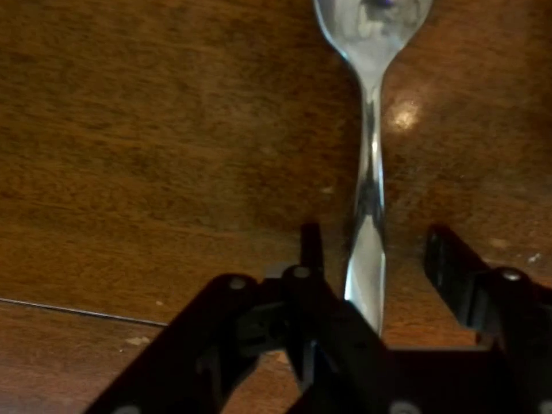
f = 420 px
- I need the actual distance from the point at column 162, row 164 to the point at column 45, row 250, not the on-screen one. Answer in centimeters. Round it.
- 6 centimeters.
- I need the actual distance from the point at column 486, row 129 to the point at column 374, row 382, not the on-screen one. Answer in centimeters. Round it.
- 11 centimeters.
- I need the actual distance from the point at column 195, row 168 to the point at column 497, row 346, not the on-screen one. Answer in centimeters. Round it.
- 12 centimeters.
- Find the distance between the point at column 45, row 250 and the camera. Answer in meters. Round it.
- 0.18 meters.
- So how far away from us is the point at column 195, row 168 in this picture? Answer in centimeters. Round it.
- 16 centimeters.
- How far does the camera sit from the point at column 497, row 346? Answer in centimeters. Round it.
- 9 centimeters.
